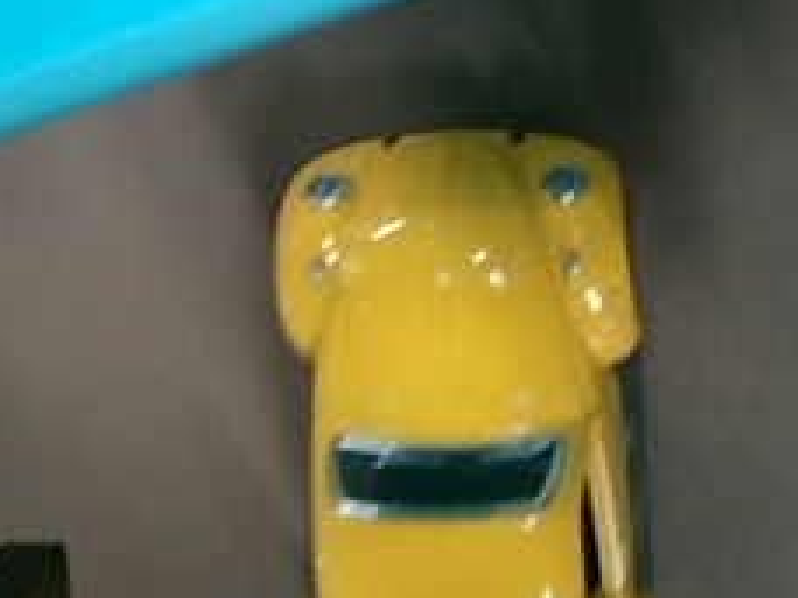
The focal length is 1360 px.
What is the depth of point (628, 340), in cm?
18.0
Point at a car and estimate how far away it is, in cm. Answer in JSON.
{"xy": [467, 470], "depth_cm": 16.8}
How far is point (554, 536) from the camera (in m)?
0.17
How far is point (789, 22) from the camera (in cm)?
18.4
